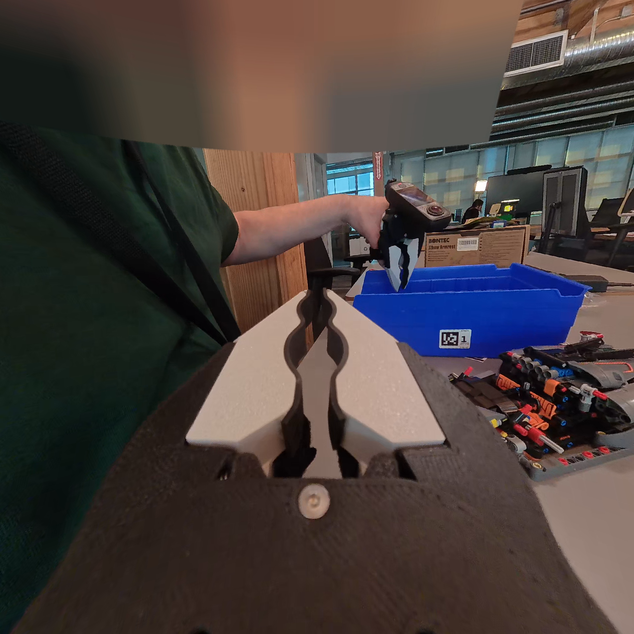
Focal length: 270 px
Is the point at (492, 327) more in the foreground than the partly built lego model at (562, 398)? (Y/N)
N
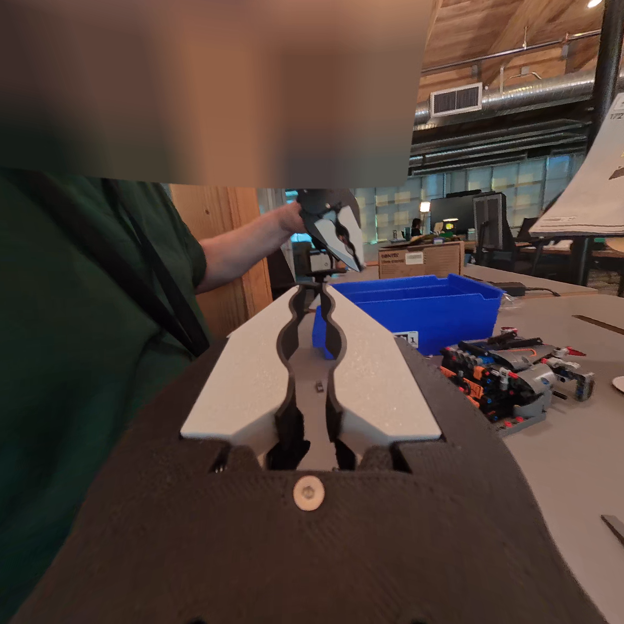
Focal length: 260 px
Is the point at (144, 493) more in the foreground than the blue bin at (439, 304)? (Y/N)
Y
